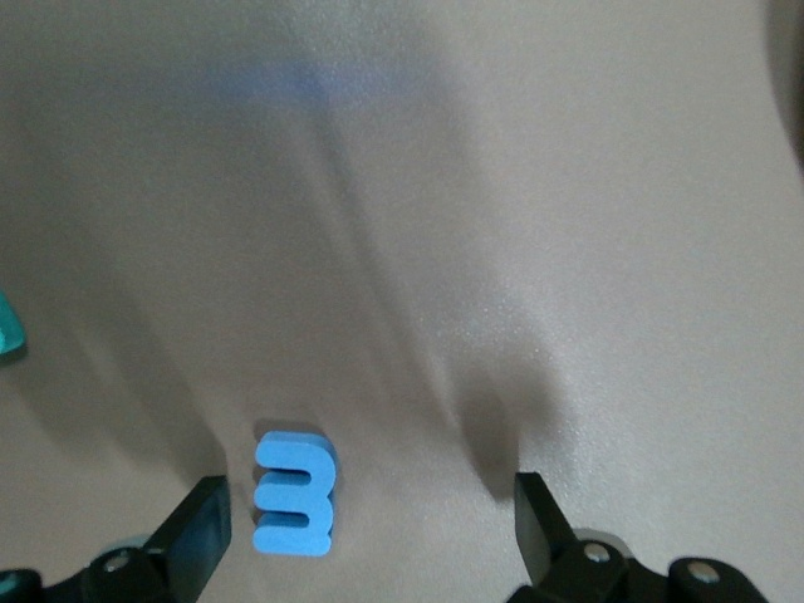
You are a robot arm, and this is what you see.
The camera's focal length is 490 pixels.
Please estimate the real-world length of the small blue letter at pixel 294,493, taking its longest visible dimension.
1.5 inches
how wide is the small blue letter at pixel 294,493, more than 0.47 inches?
Yes
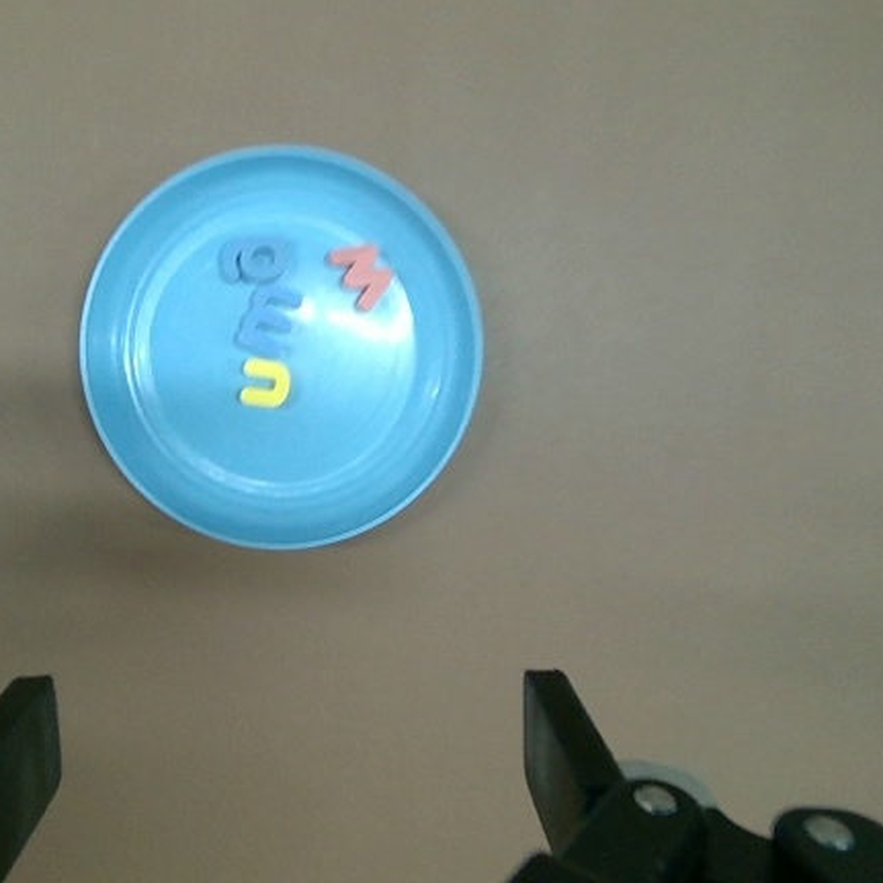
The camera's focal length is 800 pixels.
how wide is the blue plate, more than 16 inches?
No
